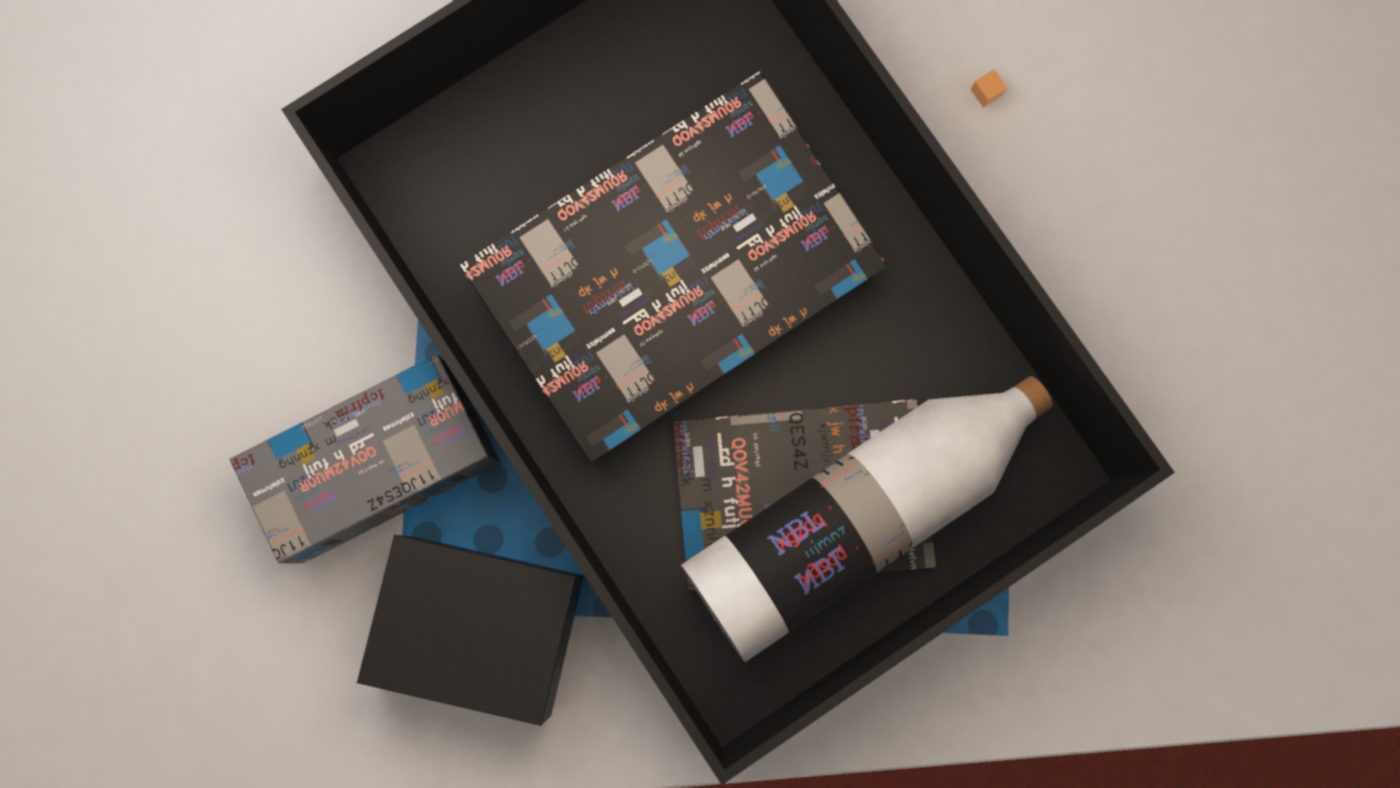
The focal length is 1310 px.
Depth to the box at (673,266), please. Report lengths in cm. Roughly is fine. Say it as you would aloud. One hundred three centimetres.
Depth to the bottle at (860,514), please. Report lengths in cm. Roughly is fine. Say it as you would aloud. Ninety-seven centimetres.
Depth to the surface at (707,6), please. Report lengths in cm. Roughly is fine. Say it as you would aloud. One hundred thirteen centimetres.
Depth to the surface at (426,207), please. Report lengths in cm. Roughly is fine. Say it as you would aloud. One hundred eleven centimetres.
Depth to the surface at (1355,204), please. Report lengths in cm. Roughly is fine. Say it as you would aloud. One hundred eleven centimetres.
